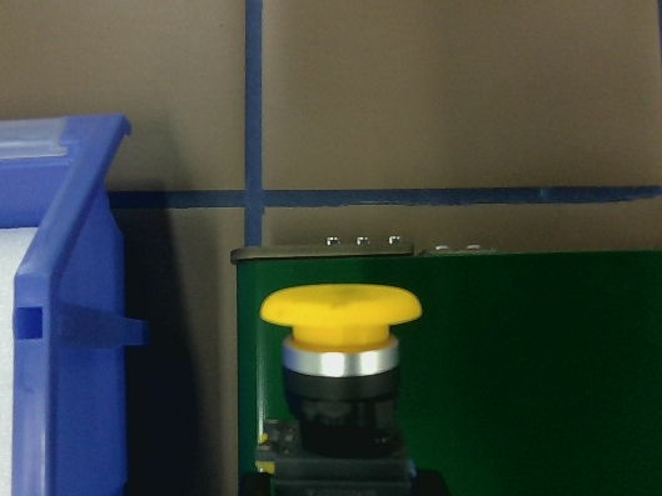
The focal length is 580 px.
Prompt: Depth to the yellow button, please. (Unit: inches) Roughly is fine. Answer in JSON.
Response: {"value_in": 6}

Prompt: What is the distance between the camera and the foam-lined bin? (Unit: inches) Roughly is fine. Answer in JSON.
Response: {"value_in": 10}

